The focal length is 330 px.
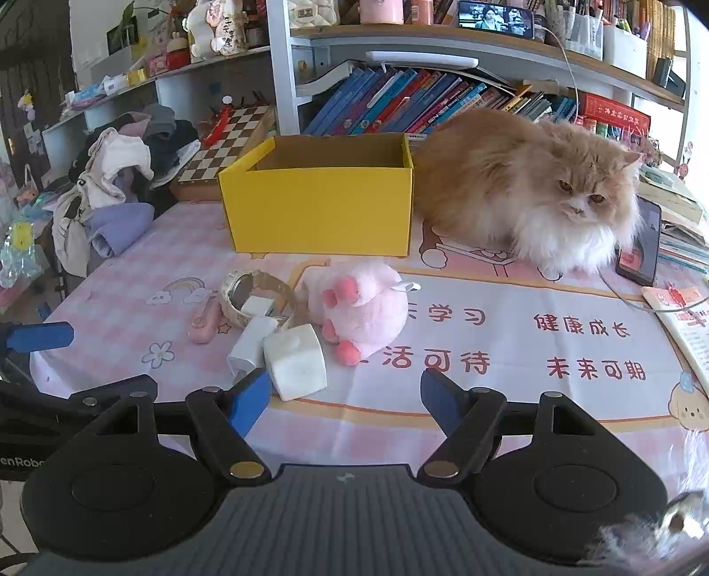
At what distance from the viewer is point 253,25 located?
1.877ft

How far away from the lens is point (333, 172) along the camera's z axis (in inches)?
13.83

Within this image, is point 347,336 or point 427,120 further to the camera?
point 427,120

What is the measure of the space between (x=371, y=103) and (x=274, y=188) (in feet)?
1.409

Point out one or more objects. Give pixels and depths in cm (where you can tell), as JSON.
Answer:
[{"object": "white cube", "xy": [296, 361], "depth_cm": 23.6}, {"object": "yellow cardboard box", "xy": [321, 213], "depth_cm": 38.7}, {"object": "pink stick-shaped gadget", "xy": [205, 321], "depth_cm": 31.4}, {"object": "phone", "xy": [640, 246]}, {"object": "fluffy orange cat", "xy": [532, 191], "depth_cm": 33.4}, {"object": "cream wristwatch", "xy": [253, 295]}]

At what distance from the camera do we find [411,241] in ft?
1.451

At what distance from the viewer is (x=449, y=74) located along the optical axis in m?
0.563

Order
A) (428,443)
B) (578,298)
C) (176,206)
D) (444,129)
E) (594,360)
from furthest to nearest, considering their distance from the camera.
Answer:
(176,206) → (444,129) → (578,298) → (594,360) → (428,443)

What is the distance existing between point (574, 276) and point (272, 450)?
16.29 inches

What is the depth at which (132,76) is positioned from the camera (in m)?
0.668

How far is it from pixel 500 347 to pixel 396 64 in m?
0.596

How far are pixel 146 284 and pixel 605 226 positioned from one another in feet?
1.910

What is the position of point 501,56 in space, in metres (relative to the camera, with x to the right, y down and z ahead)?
(0.379, -0.568, 0.568)

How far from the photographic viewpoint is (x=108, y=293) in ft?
1.280

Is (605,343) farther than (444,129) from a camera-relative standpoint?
No

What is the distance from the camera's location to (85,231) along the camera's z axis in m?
0.562

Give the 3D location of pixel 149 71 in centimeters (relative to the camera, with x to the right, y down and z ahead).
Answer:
(-54.9, -63.8, 66.2)

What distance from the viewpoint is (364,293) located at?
252 mm
